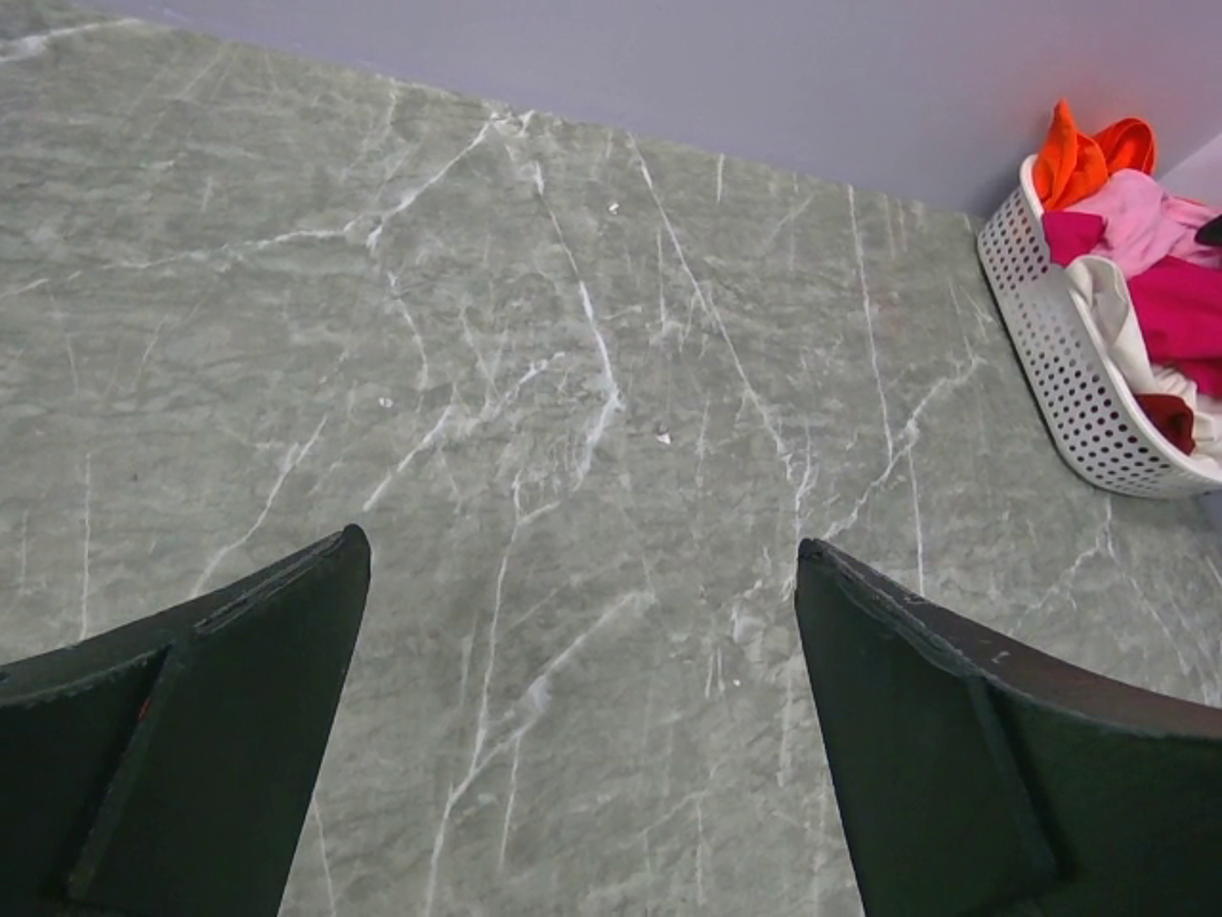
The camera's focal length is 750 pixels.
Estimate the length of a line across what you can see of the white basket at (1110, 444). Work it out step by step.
Actual span ≈ 30.3 cm
Opposite edges: (994, 217), (1161, 497)
Apparent span = √((1161 - 994)² + (497 - 217)²) = 326 px
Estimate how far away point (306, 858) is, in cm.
31.3
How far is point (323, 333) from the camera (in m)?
0.42
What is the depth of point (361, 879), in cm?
31.7
